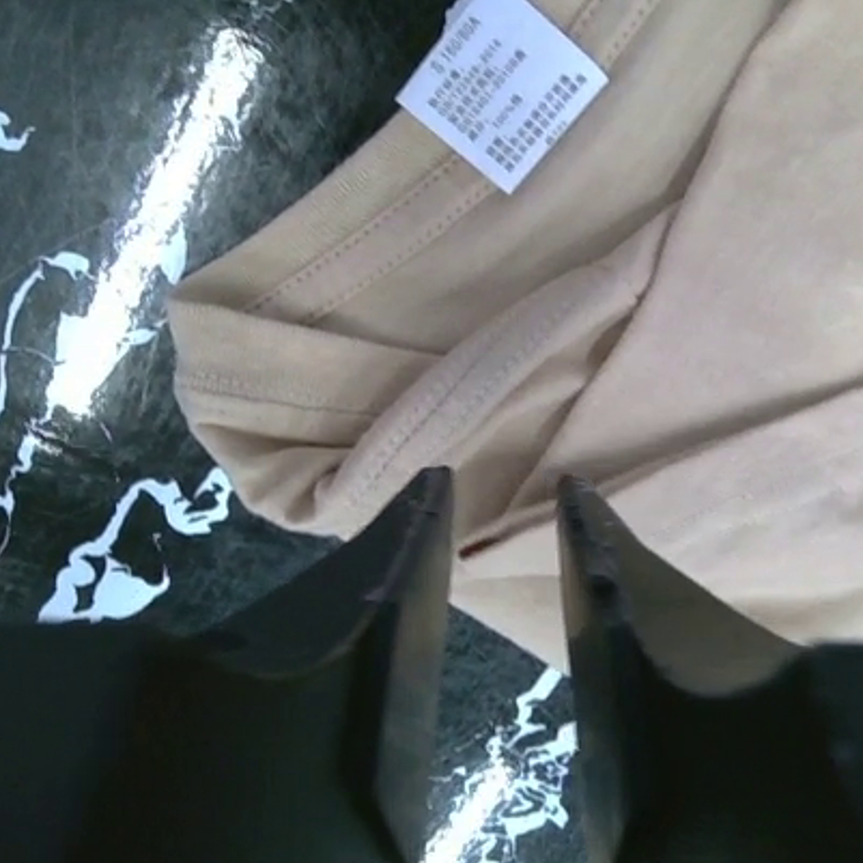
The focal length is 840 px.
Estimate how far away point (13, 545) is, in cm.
19.3
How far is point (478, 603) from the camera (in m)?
0.208
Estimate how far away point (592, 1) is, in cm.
16.9
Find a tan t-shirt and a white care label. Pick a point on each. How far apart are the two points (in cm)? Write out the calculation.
Tan t-shirt: at (859, 293), depth ≈ 20.4 cm
White care label: at (502, 85), depth ≈ 16.8 cm
Offset in the image plane ≈ 9.5 cm
Depth offset = 20.4 − 16.8 = 3.6 cm
Distance = √(offset in the image plane² + depth offset²) = √(9.5² + 3.6²) = 10.2 cm
